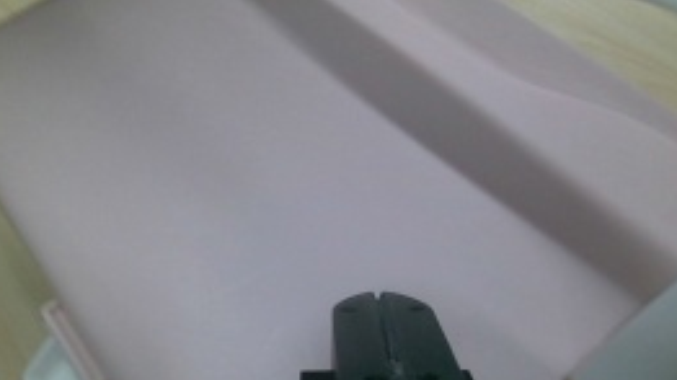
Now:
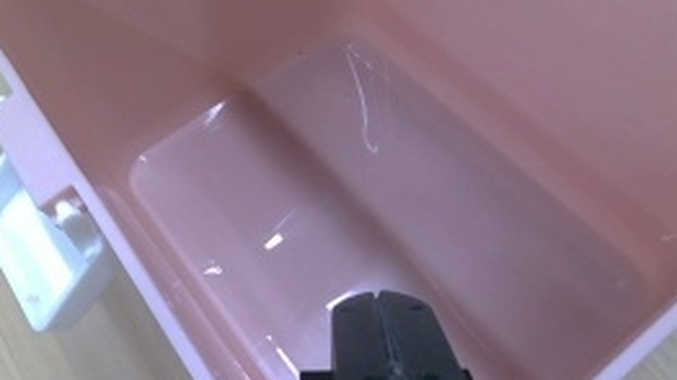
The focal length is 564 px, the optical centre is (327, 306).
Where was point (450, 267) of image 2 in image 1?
hidden
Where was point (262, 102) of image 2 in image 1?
hidden
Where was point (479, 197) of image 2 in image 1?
hidden
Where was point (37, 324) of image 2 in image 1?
out of view
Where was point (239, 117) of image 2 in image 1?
hidden
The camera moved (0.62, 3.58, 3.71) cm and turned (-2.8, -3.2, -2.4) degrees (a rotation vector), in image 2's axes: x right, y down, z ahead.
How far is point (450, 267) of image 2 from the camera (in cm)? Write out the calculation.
Same point in image 1: hidden, so can't triangulate
Depth ≈ 23.2 cm
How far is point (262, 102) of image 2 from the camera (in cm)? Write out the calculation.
Same point in image 1: hidden, so can't triangulate
Depth ≈ 28.0 cm
